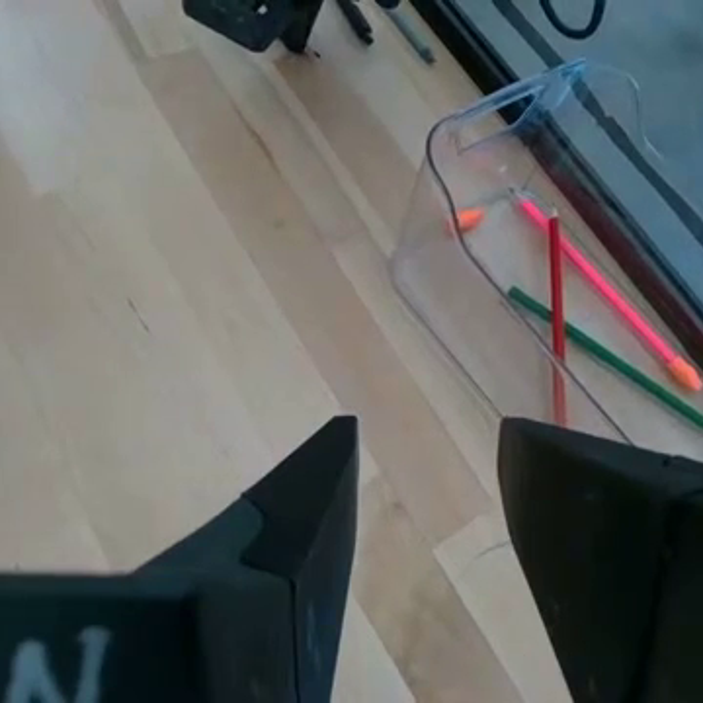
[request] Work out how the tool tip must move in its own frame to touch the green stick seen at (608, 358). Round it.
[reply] right 0.14 metres, down 0.10 metres and forward 0.29 metres
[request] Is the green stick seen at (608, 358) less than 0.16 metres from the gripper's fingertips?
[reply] no
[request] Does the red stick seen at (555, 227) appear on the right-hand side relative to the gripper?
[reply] yes
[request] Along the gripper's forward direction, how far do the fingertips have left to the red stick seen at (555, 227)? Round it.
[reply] approximately 0.35 metres
